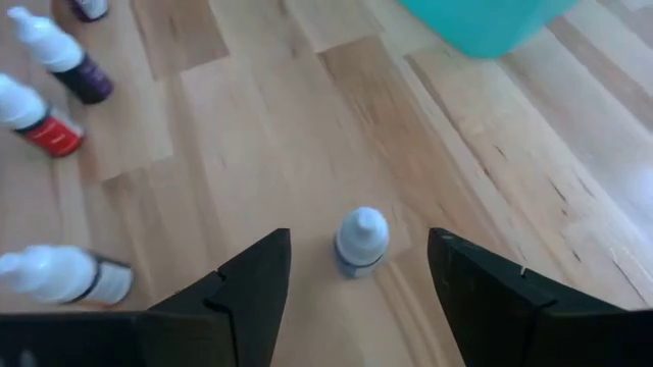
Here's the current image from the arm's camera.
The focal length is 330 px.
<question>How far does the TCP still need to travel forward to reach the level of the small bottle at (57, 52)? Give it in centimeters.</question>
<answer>5.8cm along the approach axis.</answer>
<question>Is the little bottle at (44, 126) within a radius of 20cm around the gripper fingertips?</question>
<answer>Yes.</answer>
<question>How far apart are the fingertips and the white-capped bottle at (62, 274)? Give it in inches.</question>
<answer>3.7in in a straight line.</answer>
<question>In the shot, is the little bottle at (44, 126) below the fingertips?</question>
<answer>No.</answer>
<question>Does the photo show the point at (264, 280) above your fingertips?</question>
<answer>No.</answer>
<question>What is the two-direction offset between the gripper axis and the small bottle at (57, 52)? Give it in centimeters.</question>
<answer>You'd move 12.9cm left and 6.0cm up.</answer>
